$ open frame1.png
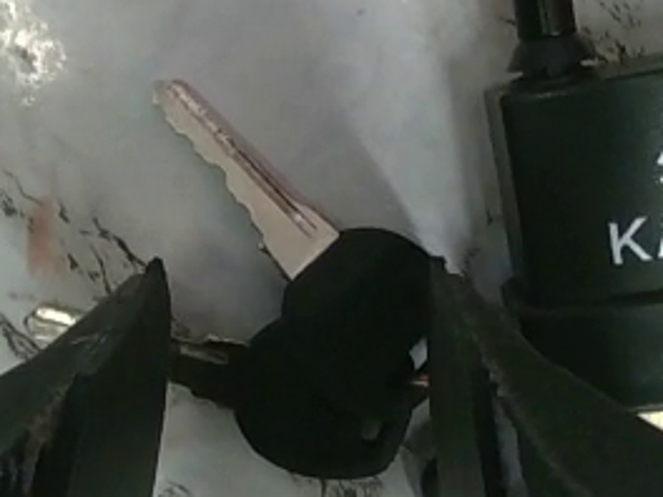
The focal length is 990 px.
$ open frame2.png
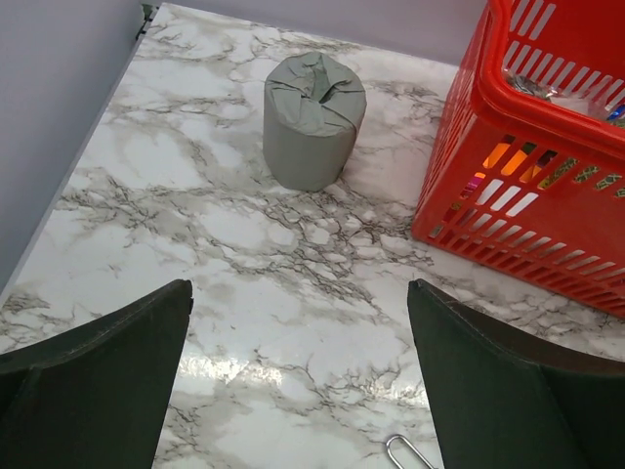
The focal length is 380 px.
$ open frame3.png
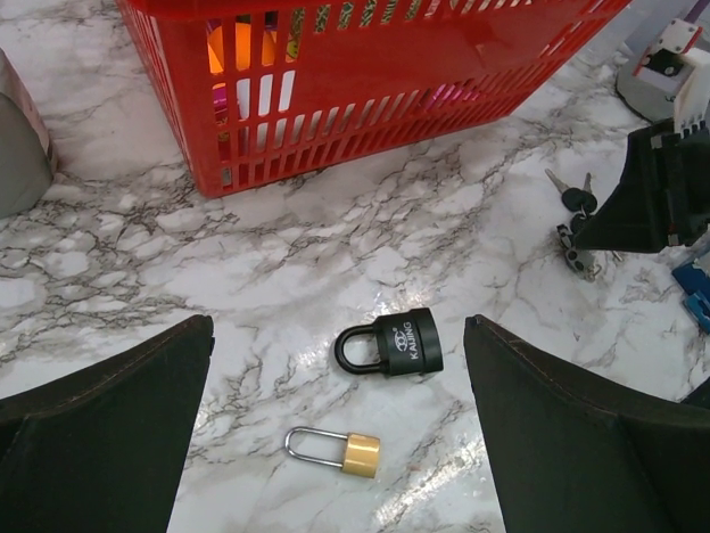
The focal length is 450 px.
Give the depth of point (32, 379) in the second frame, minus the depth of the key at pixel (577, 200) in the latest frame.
-448 mm

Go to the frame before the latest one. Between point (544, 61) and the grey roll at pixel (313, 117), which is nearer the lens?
The grey roll at pixel (313, 117)

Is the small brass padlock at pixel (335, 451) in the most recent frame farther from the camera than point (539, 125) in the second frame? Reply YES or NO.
YES

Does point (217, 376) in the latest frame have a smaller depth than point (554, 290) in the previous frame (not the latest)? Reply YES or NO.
YES

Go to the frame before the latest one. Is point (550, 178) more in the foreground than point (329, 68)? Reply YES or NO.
YES

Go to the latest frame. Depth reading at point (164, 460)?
Approx. 113 mm

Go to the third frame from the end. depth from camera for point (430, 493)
Approx. 167 mm

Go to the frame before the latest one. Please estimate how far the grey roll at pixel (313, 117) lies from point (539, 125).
Approx. 200 mm

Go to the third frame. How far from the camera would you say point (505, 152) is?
Approx. 529 mm

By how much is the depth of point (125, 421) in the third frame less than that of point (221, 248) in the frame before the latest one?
325 mm

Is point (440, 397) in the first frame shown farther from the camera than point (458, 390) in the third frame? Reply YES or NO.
NO

